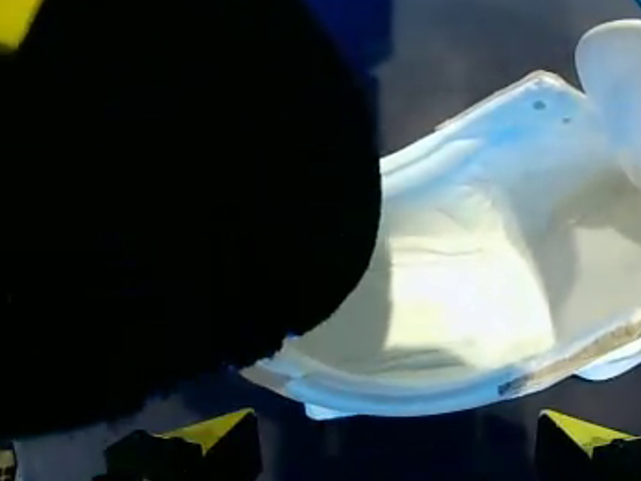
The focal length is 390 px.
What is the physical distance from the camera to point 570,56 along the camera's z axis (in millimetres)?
227

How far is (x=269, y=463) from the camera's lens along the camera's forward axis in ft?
0.61

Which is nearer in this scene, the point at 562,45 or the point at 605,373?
the point at 605,373

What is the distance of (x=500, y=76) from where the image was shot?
0.759 ft

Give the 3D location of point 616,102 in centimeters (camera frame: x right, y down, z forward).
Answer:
(8.0, -4.2, 8.0)

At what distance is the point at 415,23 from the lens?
26.3 centimetres

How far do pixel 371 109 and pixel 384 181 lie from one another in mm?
129

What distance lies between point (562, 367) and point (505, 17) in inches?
11.17

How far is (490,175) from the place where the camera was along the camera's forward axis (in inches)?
5.22

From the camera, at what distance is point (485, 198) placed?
14.0cm

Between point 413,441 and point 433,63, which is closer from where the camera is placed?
point 413,441

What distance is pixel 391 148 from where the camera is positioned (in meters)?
0.23

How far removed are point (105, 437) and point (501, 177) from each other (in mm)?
280

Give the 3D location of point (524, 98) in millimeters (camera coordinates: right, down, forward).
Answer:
(59, -44, 99)

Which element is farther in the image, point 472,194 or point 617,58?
point 472,194

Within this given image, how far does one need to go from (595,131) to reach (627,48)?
0.05m

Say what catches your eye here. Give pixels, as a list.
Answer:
- shoe [520,247]

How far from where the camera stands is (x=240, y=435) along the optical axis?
0.313ft
